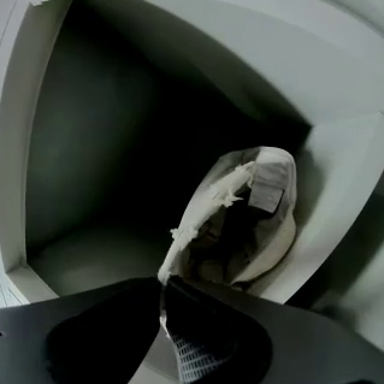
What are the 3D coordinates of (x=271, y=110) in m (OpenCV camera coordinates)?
(0.090, -0.090, 0.187)

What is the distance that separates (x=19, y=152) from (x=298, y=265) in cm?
21.3

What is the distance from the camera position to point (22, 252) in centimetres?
13.1

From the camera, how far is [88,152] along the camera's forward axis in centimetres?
19.7

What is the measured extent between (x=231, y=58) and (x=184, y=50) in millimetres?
45

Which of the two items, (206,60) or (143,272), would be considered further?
(143,272)

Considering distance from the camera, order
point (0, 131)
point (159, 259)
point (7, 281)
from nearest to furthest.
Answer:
point (0, 131) → point (7, 281) → point (159, 259)

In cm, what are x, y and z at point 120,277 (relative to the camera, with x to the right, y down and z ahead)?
(-8.9, 11.0, 20.7)

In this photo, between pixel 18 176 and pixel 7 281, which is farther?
pixel 7 281

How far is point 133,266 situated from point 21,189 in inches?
6.77

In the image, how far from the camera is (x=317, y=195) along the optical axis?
0.129 meters

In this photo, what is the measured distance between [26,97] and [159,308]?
6.36 inches

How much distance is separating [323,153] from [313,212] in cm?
5.7

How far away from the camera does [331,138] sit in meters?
0.138

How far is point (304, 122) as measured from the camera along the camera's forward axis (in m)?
0.168

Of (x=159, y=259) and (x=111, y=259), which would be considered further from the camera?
(x=159, y=259)

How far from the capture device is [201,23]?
0.284 ft

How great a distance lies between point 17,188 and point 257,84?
8.65 inches

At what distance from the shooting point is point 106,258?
0.221 m

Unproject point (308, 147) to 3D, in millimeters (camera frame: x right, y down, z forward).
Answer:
(117, -43, 165)

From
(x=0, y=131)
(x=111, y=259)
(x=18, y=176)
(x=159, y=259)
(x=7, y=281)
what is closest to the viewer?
(x=0, y=131)

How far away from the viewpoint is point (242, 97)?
0.197 metres

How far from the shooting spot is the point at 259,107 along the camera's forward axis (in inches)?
7.92
